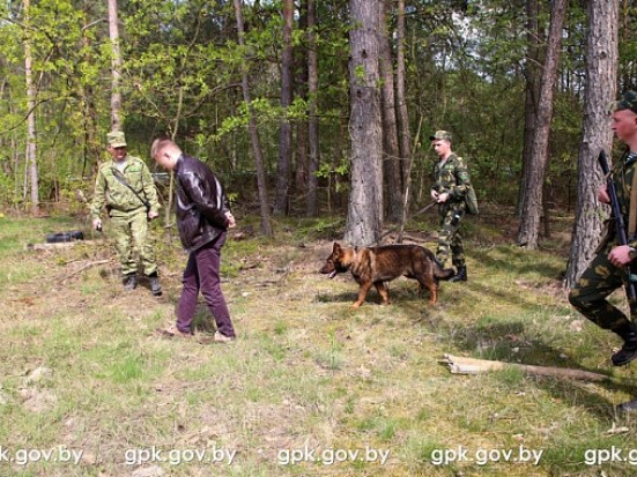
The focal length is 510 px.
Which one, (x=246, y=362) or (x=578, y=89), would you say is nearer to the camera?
(x=246, y=362)

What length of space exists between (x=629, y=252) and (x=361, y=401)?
2284mm

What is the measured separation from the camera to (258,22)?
44.4 feet

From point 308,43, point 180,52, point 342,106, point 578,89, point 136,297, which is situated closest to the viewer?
point 136,297

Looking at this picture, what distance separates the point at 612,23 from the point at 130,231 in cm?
704

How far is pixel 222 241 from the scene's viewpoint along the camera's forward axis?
530cm

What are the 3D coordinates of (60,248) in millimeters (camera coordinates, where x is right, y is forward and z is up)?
(-5340, 10681, -216)

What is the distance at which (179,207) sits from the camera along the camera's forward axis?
5.11 meters

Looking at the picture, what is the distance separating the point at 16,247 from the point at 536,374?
1121 cm

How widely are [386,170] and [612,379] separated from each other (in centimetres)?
1013

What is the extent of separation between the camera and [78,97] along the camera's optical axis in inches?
380

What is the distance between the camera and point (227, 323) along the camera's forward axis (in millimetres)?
5346

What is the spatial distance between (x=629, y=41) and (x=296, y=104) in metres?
7.97

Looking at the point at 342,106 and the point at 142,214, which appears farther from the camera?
the point at 342,106

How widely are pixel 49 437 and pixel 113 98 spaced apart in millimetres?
7459

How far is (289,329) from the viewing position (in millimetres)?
5801

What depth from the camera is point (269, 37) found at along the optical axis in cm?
950

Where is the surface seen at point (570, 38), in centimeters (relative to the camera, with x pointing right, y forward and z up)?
(643, 1277, 510)

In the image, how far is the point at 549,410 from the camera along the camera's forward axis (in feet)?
12.3

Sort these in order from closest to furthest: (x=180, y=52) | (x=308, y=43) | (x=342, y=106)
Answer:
(x=180, y=52) < (x=308, y=43) < (x=342, y=106)

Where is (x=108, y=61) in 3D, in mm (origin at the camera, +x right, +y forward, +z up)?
(-3678, 8992, 3095)

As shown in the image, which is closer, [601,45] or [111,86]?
[601,45]

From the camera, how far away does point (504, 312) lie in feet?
20.3
